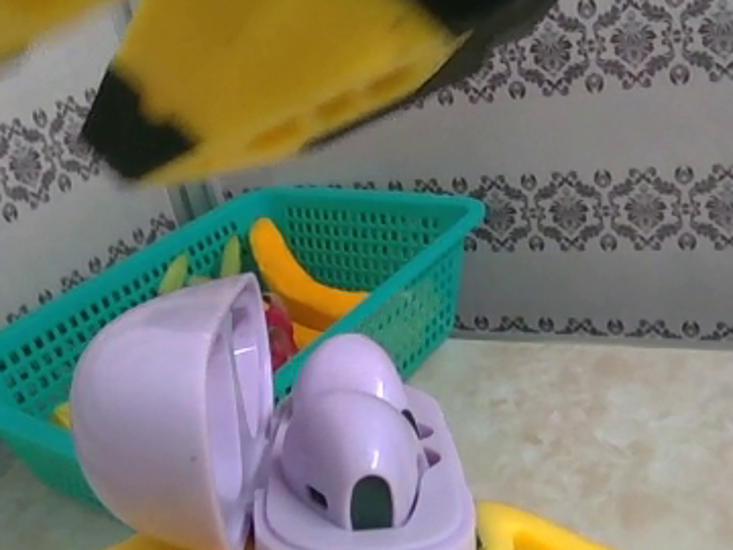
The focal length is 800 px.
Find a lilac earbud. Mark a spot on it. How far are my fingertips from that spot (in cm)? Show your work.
Where the fingertips would meet: pixel (367, 549), depth ≈ 9.4 cm
Lilac earbud: pixel (349, 453), depth ≈ 7.3 cm
Forward = object depth - fingertip depth = 7.3 - 9.4 = -2.1 cm
Right of the fingertips ≈ -0.2 cm
Down from the fingertips ≈ -1.6 cm
Total distance = sqrt(forward^2 + right^2 + down^2) = sqrt((-2.1)^2 + (-0.2)^2 + (-1.6)^2) = 2.6 cm
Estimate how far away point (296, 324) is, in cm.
61.4
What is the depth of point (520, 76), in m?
0.617
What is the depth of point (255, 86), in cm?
13.2
